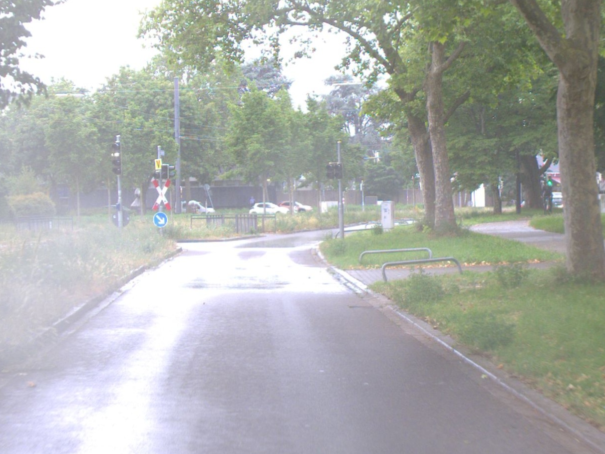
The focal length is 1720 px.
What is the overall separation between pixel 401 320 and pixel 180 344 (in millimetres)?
4982

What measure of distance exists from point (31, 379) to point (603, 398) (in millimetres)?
4722

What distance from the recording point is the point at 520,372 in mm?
14925

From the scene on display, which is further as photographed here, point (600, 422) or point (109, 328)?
point (109, 328)

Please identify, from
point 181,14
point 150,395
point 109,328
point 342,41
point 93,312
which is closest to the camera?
point 150,395

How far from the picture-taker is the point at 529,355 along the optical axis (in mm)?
15863

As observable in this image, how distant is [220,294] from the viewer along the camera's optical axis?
89.9 ft

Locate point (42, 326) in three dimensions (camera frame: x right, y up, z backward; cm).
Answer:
(-267, -102, -1755)

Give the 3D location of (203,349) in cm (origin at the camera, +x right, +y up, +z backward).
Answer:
(-100, -123, -1738)

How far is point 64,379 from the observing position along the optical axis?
14263mm

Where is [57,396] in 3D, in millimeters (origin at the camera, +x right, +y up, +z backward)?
(-1894, -1300, -13228)

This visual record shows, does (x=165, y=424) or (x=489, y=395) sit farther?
(x=489, y=395)

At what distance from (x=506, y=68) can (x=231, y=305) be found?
108 feet

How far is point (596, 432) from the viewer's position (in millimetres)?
11338

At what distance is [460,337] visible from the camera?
19.0m

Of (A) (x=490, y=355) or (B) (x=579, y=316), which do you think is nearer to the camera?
(A) (x=490, y=355)

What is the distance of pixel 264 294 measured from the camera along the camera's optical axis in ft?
91.5

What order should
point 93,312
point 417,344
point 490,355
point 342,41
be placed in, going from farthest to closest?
1. point 342,41
2. point 93,312
3. point 417,344
4. point 490,355

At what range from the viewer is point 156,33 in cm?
5304

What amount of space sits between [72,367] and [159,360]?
3.46ft

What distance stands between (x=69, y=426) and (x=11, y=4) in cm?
979

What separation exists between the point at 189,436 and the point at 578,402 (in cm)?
304

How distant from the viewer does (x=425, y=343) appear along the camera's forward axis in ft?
61.6
